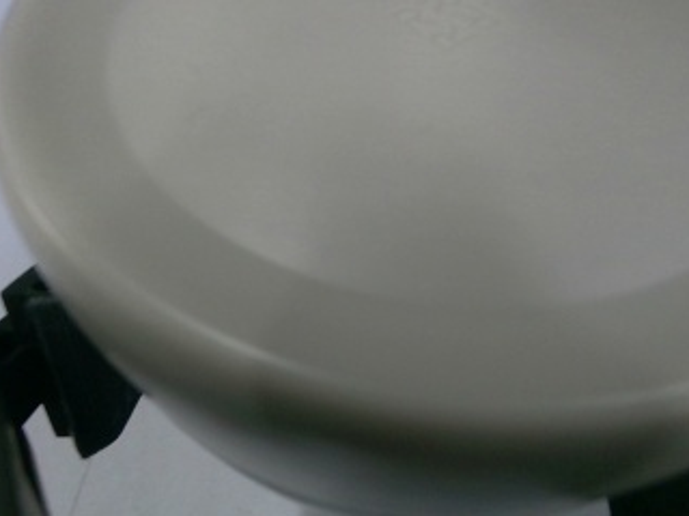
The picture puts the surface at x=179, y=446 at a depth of 186 mm.
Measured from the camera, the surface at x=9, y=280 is 218 mm away.
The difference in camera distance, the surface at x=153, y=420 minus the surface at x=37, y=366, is 117 mm.
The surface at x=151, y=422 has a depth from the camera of 190 mm.
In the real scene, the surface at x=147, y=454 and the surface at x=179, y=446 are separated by 12 mm, point to point.
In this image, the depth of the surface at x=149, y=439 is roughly 187 mm.
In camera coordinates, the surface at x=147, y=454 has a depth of 184 mm.
